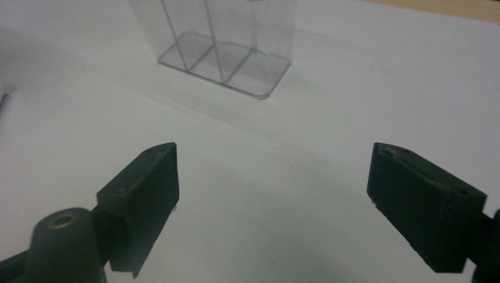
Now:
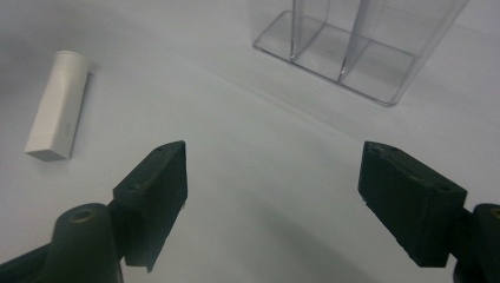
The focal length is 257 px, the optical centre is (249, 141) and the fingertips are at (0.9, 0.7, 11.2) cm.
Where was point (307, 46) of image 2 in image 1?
[201, 59]
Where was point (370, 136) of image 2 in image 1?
[250, 125]
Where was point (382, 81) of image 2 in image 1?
[258, 80]
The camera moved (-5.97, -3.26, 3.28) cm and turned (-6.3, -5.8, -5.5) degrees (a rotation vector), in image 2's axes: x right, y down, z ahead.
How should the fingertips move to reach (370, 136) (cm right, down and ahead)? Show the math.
Match in image 1: (250, 125)
Lens distortion: small
With the camera's turn undone = (250, 125) rotated by (6.3, 5.8, 5.5) degrees = (279, 98)
Shift in x = 279 - 370 = -91 px
Pixels from centre = 279 - 249 = 30 px
Depth = (focal length × move right - pixels from centre × move ahead) / shift = (257 × (-5.97) - 30 × 3.28) / (-91) = (-1534.29 - 98.4) / (-91) = -1632.69 / (-91) = 17.9 cm
Right of the camera = (x - centre x) × depth / focal length = (370 - 249) × 17.9 / 257 = 8.4 cm
Down from the camera = (y - centre y) × depth / focal length = (136 - 141) × 17.9 / 257 = -0.3 cm
From the fingertips = (right, down, depth) - fingertips = (8.4, -0.3, 17.9) - (0.9, 0.7, 11.2) = (7.5, -1.0, 6.7) cm
Between the fingers? no
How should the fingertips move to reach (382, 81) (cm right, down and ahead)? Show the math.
Match in image 1: (258, 80)
Lens distortion: small
With the camera's turn undone = (258, 80) rotated by (6.3, 5.8, 5.5) degrees = (292, 51)
Shift in x = 292 - 382 = -90 px
Pixels from centre = 292 - 249 = 43 px
Depth = (focal length × move right - pixels from centre × move ahead) / shift = (257 × (-5.97) - 43 × 3.28) / (-90) = (-1534.29 - 141.04) / (-90) = -1675.33 / (-90) = 18.6 cm
Right of the camera = (x - centre x) × depth / focal length = (382 - 249) × 18.6 / 257 = 9.6 cm
Down from the camera = (y - centre y) × depth / focal length = (81 - 141) × 18.6 / 257 = -4.3 cm
From the fingertips = (right, down, depth) - fingertips = (9.6, -4.3, 18.6) - (0.9, 0.7, 11.2) = (8.7, -5.0, 7.4) cm
Between the fingers? no
